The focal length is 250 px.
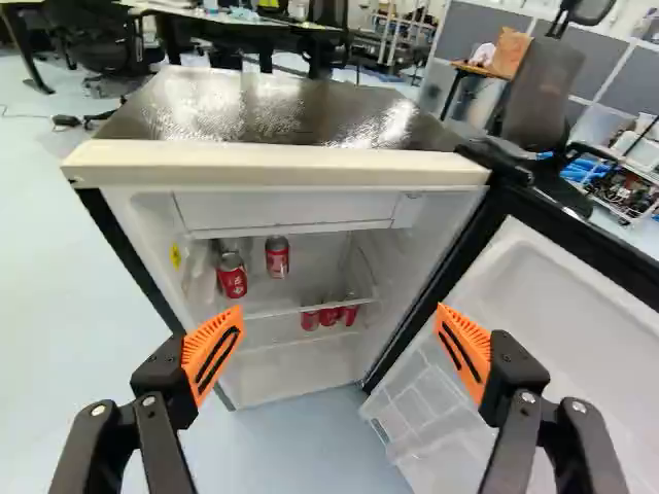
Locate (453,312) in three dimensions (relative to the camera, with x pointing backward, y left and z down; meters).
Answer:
(-0.160, -0.075, 0.036)

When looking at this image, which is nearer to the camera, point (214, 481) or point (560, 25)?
point (214, 481)

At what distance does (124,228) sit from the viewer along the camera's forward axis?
0.790ft

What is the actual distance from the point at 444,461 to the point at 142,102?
30.96 inches

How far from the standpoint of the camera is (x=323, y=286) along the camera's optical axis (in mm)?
852

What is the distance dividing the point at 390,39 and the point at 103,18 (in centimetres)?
452.3

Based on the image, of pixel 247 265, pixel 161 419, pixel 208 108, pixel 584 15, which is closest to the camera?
pixel 161 419

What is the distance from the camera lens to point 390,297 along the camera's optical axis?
23.23 inches

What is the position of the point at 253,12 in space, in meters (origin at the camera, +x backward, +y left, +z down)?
(-1.622, 0.580, -1.657)

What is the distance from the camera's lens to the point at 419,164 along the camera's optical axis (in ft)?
0.936

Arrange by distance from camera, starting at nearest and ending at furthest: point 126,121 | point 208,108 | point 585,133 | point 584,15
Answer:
point 126,121
point 208,108
point 584,15
point 585,133

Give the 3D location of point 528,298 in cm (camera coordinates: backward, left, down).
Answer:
(-31.2, -24.2, 5.4)

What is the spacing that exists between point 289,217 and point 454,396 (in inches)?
15.99

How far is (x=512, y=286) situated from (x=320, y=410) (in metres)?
0.707

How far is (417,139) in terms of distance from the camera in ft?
1.125

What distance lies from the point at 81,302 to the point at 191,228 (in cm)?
98.8

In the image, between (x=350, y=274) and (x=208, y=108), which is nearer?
(x=208, y=108)

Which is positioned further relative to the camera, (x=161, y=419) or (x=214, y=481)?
(x=214, y=481)

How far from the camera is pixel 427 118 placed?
0.422m

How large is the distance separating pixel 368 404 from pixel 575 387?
51.9 centimetres

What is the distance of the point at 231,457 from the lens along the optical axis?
26.39 inches

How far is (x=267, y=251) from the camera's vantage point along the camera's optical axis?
58.2 centimetres

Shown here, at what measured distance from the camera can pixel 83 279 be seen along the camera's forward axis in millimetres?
989
